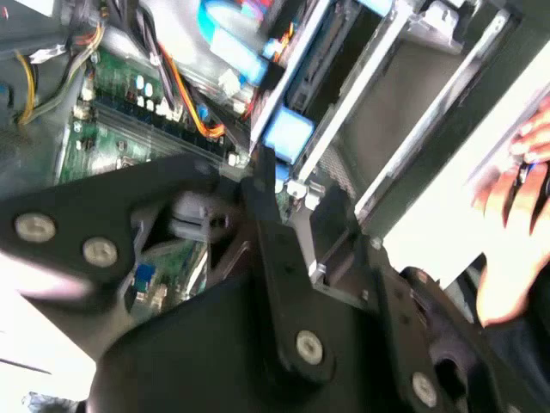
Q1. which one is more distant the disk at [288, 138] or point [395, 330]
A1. disk at [288, 138]

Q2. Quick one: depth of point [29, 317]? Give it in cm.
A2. 6.1

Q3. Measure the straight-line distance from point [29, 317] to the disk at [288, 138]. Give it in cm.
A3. 16.2

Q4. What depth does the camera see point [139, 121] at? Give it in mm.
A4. 322

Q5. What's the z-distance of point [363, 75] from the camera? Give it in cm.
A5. 18.7

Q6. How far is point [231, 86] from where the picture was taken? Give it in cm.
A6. 28.3

